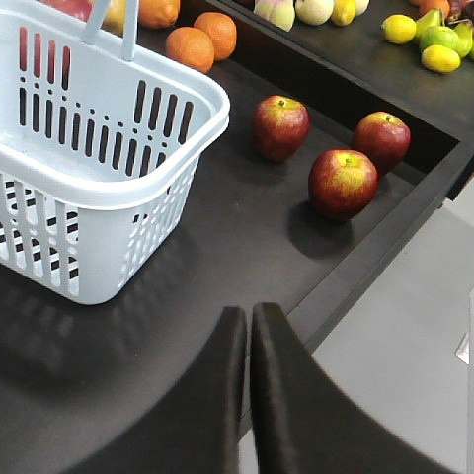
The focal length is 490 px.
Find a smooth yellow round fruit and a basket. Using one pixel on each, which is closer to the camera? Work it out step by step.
Smooth yellow round fruit: pixel (441, 59), depth ≈ 103.1 cm
Basket: pixel (79, 130), depth ≈ 52.2 cm
Comparison: 52.2 < 103.1
Closer: basket
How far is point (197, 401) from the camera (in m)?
0.076
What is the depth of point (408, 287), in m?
1.653
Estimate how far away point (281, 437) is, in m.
0.067
